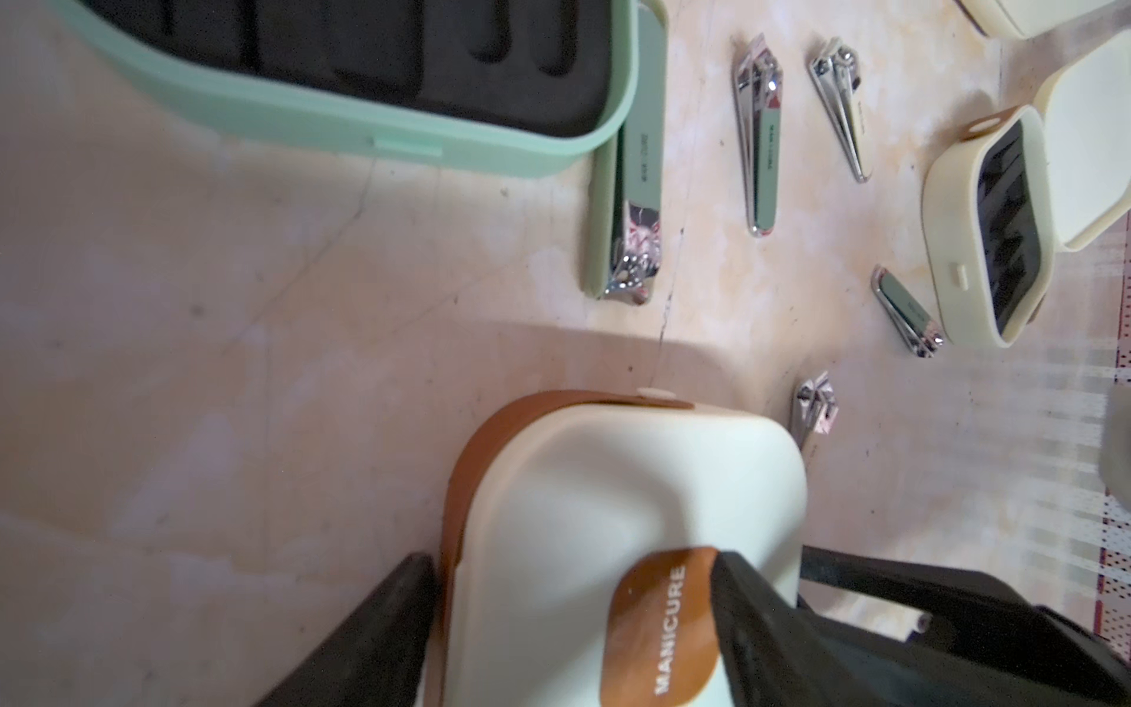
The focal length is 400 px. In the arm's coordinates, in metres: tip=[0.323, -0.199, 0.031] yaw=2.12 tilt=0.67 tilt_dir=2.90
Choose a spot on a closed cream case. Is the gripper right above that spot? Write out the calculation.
Closed cream case: at (612, 490)
Spot straight below the gripper: (568, 573)
Error right in the image ≈ 0.006 m
Error up in the image ≈ 0.021 m
Image right, in the arm's axes = (cos(yaw), sin(yaw)) = (cos(2.12), sin(2.12)) = (-0.522, 0.853)
Image up, in the arm's axes = (-sin(yaw), cos(yaw)) = (-0.853, -0.522)
Move = error right · image right + error up · image up = 0.006 · (-0.522, 0.853) + 0.021 · (-0.853, -0.522) = (-0.021, -0.006) m
New position = tip + move = (0.323, -0.199) + (-0.021, -0.006) = (0.302, -0.205) m
Length of the move = √((-0.021)² + (-0.006)²) = 0.022 m
Lined up (within 0.02 m)? 0.022 ≥ 0.02, so no
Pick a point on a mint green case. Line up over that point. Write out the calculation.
Mint green case: at (306, 117)
Spot straight below the gripper: (568, 573)
Error right in the image ≈ -0.052 m
Error up in the image ≈ 0.090 m
Image right, in the arm's axes = (cos(yaw), sin(yaw)) = (cos(2.12), sin(2.12)) = (-0.522, 0.853)
Image up, in the arm's axes = (-sin(yaw), cos(yaw)) = (-0.853, -0.522)
Move = error right · image right + error up · image up = -0.052 · (-0.522, 0.853) + 0.090 · (-0.853, -0.522) = (-0.050, -0.091) m
New position = tip + move = (0.323, -0.199) + (-0.050, -0.091) = (0.273, -0.290) m
Length of the move = √((-0.050)² + (-0.091)²) = 0.104 m
Lined up to begin with (within 0.02 m)? 0.104 ≥ 0.02, so no
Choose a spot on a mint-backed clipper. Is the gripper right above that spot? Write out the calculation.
Mint-backed clipper: at (636, 202)
Spot straight below the gripper: (568, 573)
Error right in the image ≈ 0.023 m
Error up in the image ≈ 0.087 m
Image right, in the arm's axes = (cos(yaw), sin(yaw)) = (cos(2.12), sin(2.12)) = (-0.522, 0.853)
Image up, in the arm's axes = (-sin(yaw), cos(yaw)) = (-0.853, -0.522)
Move = error right · image right + error up · image up = 0.023 · (-0.522, 0.853) + 0.087 · (-0.853, -0.522) = (-0.086, -0.026) m
New position = tip + move = (0.323, -0.199) + (-0.086, -0.026) = (0.237, -0.225) m
Length of the move = √((-0.086)² + (-0.026)²) = 0.090 m
Lined up (within 0.02 m)? 0.090 ≥ 0.02, so no
